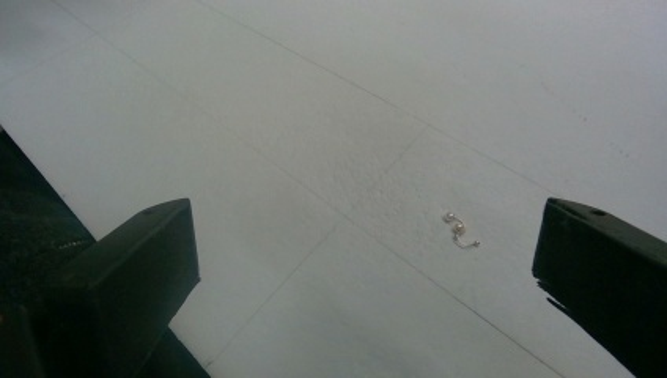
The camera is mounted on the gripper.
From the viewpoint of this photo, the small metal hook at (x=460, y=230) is 20 centimeters away.
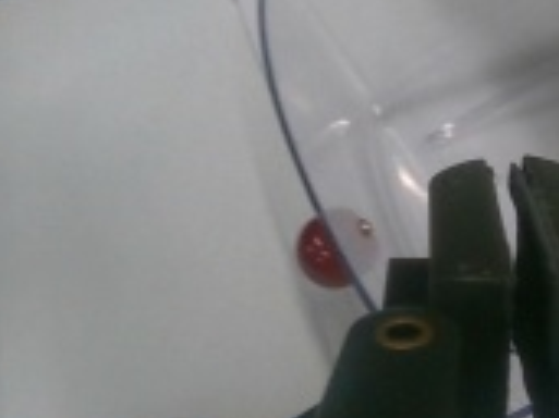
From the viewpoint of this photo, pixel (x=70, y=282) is 22 centimeters away.
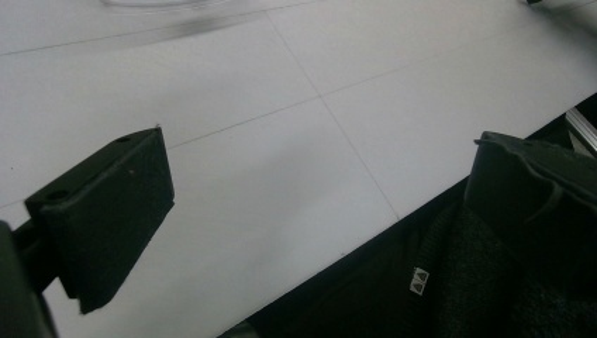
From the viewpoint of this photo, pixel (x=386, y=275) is 20 centimeters away.
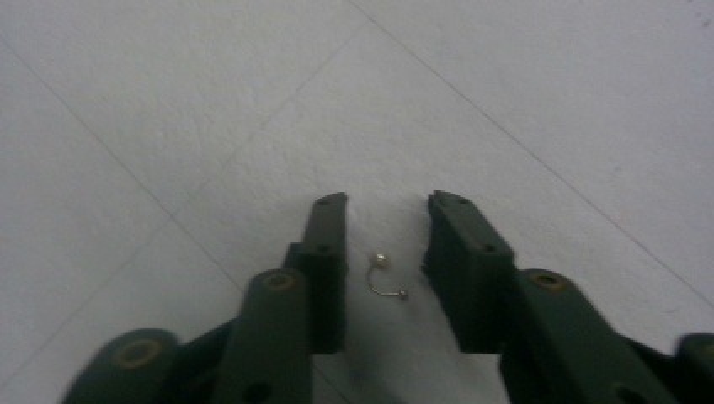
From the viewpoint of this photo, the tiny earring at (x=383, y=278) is 11 centimeters away.
